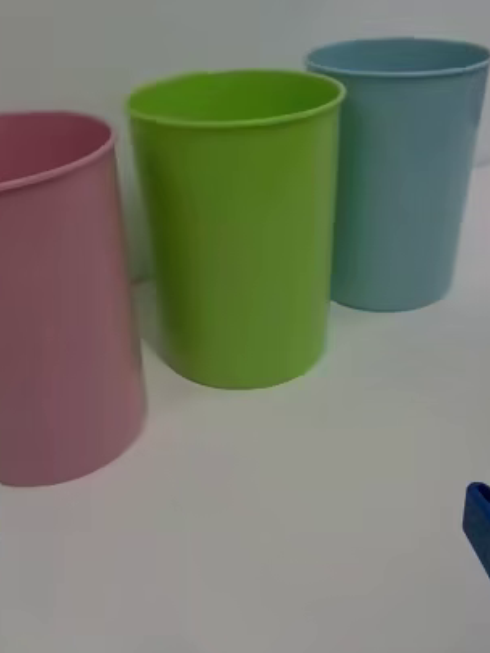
The distance from the surface at <465, 481> to the surface at <228, 168> is 10.2 in.
The estimated distance from the surface at <300, 249> to the surface at <113, 66> is 9.5 in.
Seen from the camera, of the surface at <121, 544> and the surface at <113, 66> the further one is the surface at <113, 66>.
Measured point to point, the surface at <121, 544> and the surface at <240, 342> are 6.9 in apart.
